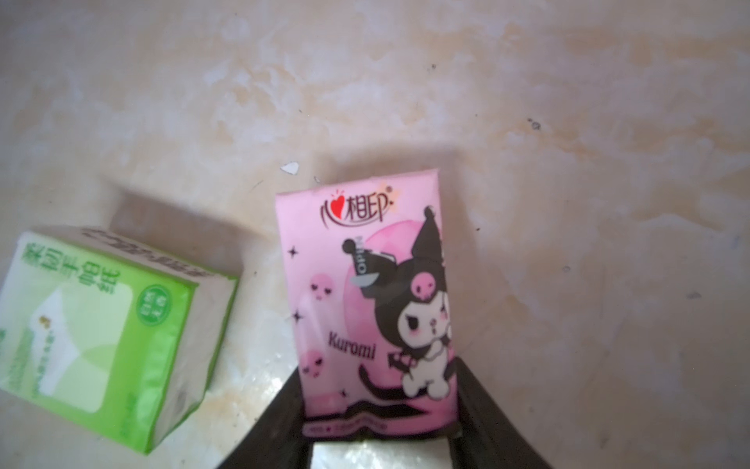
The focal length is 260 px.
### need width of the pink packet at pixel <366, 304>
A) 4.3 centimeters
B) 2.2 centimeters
A

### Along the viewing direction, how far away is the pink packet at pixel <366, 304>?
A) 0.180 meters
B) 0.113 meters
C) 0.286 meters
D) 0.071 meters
D

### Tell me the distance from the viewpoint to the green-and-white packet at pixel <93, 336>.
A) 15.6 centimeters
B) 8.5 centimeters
B

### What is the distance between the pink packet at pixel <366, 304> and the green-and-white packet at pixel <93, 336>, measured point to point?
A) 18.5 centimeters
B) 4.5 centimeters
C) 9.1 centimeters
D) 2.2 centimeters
C

